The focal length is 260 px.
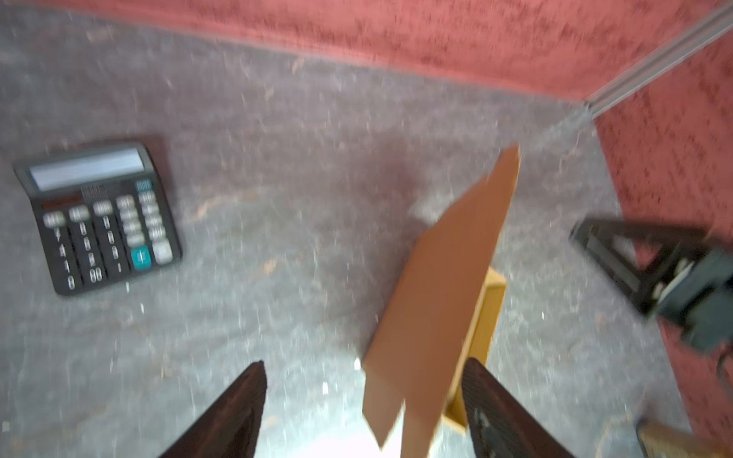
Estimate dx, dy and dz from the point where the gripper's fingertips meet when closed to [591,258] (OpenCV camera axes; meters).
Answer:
(0.203, -0.025, 0.134)

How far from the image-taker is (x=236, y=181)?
0.365m

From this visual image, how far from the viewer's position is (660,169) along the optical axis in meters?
0.546

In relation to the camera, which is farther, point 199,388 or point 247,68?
point 247,68

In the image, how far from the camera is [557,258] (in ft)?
1.562

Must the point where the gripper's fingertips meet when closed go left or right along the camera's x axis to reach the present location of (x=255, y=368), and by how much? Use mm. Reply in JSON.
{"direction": "left", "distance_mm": 36}

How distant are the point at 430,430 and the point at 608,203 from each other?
64.9 cm

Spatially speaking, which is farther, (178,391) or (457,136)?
(457,136)

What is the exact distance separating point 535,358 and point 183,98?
0.656 m

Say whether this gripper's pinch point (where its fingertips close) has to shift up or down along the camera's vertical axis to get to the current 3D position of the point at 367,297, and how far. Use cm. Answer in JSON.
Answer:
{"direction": "down", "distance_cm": 4.3}

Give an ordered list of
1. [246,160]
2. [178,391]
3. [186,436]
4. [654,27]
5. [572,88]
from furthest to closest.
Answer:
[572,88], [654,27], [246,160], [178,391], [186,436]

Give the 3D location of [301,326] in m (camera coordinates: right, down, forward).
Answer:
(-0.082, 0.121, 0.338)

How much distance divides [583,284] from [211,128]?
2.220 ft

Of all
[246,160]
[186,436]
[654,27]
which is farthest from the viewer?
[654,27]

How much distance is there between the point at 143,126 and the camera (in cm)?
35.3

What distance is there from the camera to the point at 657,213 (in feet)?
1.799

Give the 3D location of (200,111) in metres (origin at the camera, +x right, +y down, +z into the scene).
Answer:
(-0.239, -0.159, 0.379)

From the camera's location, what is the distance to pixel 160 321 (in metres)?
0.301

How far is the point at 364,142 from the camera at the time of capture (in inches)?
17.17

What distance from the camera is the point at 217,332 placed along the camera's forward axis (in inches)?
12.31

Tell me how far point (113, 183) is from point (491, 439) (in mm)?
413

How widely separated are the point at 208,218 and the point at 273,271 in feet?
0.353

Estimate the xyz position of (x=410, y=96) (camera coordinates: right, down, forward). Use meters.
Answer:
(0.089, -0.231, 0.488)

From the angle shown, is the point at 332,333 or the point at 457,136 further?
the point at 457,136

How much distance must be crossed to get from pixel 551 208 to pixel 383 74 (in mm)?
407

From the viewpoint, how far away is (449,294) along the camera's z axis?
0.207 meters

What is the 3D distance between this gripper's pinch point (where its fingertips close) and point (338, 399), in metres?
0.280
